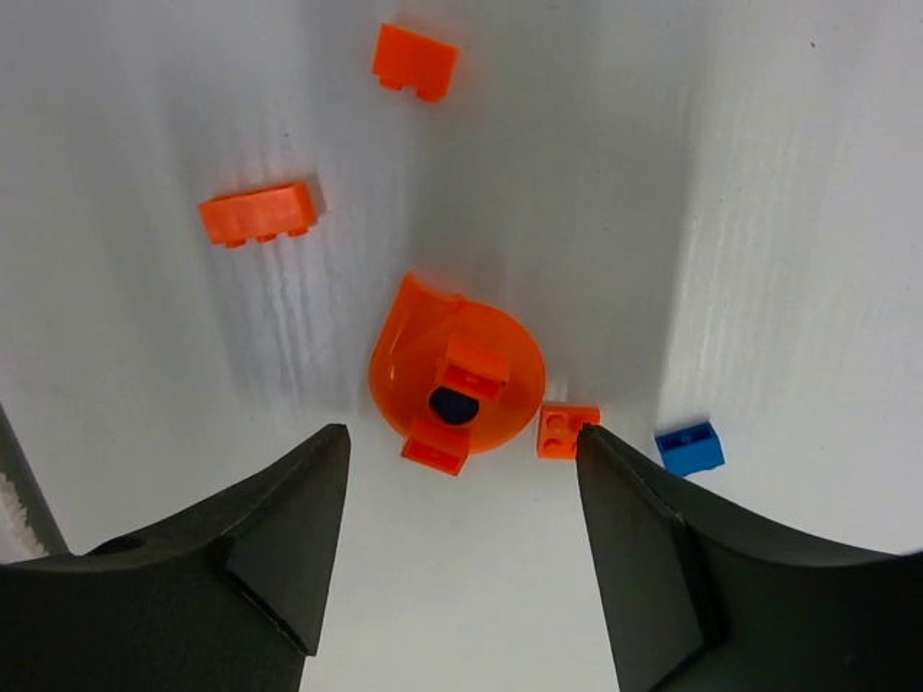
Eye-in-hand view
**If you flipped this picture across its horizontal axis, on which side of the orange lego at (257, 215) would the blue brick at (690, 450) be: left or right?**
right

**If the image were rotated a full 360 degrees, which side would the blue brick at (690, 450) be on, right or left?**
right

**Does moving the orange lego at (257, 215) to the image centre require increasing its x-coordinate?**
yes

